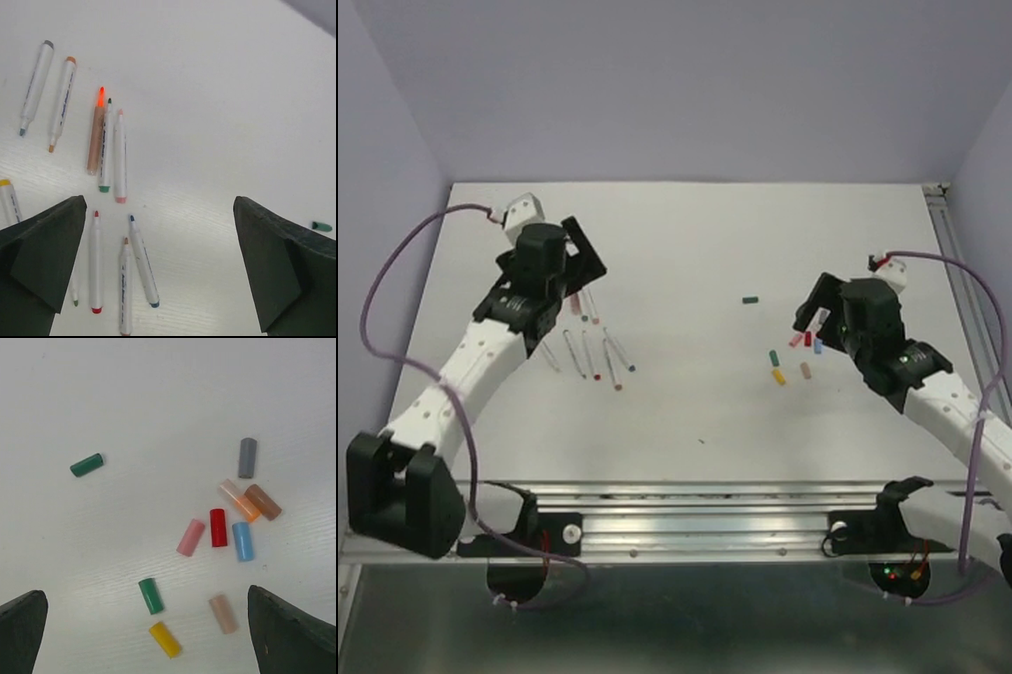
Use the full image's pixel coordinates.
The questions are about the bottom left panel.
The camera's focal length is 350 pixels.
- In the direction the gripper is pointing, how far off is the dark green cap seen at (87, 465)? Reply in plain English.
- The gripper's remaining advance to be level with the dark green cap seen at (87, 465) is 19.2 centimeters.
- I need to line up with the dark green cap seen at (87, 465). How far sideways? Reply in plain English.
- Measured sideways from the fingers, the position of the dark green cap seen at (87, 465) is 6.0 centimeters to the left.
